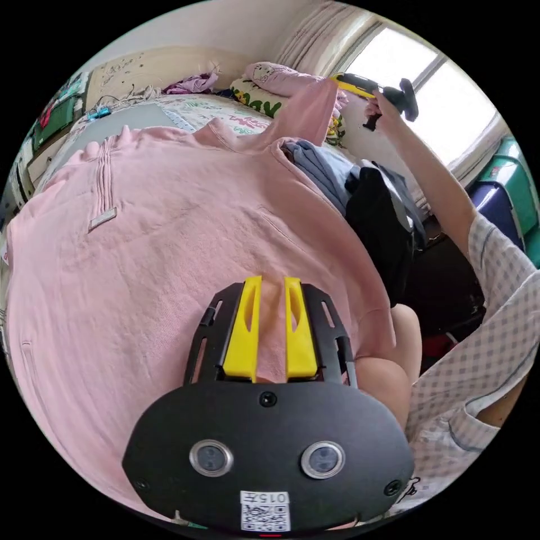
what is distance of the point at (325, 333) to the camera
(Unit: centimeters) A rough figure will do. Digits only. 7
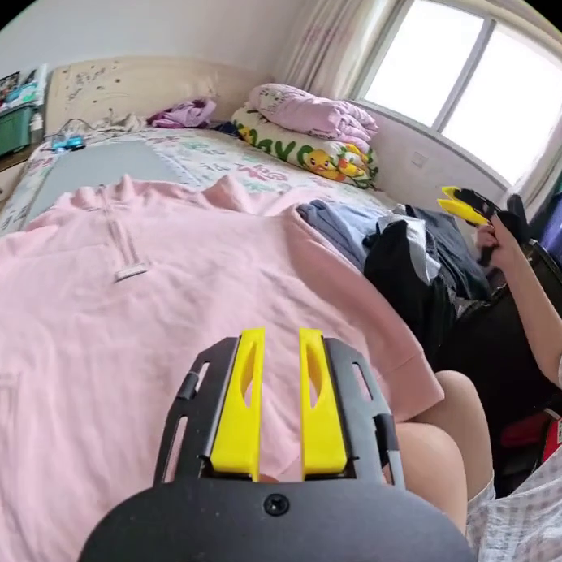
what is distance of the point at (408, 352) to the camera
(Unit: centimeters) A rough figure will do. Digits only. 26
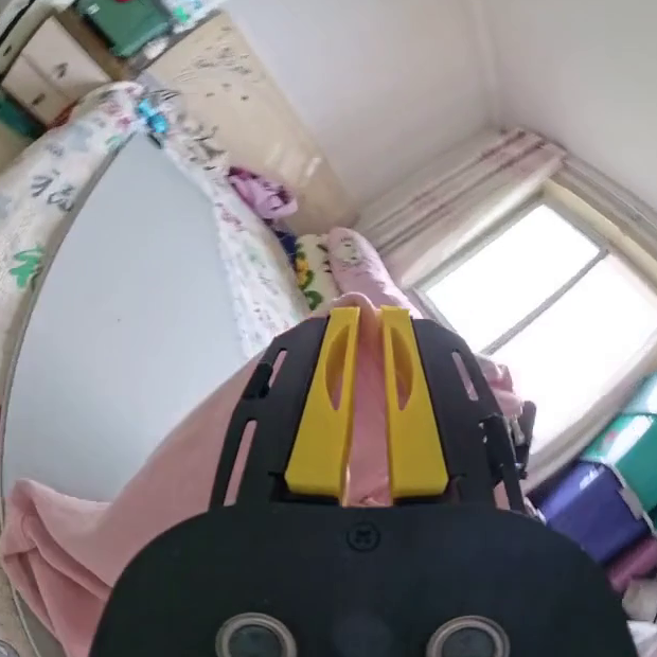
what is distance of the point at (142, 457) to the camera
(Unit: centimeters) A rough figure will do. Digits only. 29
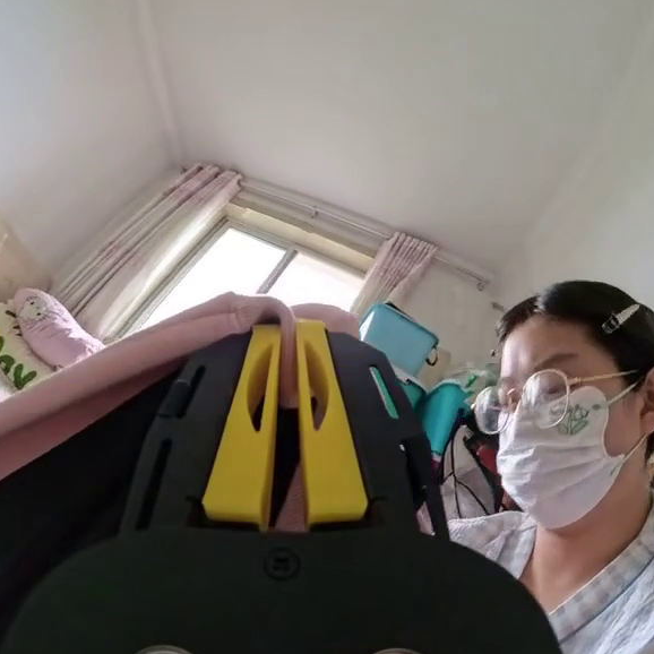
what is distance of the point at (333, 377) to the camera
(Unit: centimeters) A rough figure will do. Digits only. 9
